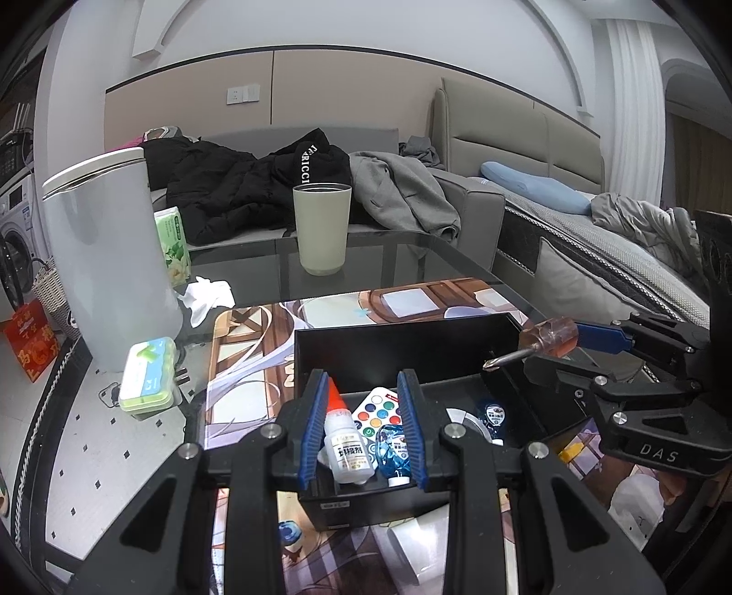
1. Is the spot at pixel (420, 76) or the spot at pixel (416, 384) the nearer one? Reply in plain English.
Looks like the spot at pixel (416, 384).
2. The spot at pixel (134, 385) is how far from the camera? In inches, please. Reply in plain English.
6.5 inches or so.
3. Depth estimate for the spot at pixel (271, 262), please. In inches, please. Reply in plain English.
Roughly 17.9 inches from the viewpoint.
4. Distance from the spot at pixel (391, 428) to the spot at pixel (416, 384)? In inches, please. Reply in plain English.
Roughly 3.6 inches.
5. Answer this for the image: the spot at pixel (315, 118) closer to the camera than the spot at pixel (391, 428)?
No.
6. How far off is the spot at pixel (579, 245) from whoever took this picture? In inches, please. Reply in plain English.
Around 27.8 inches.
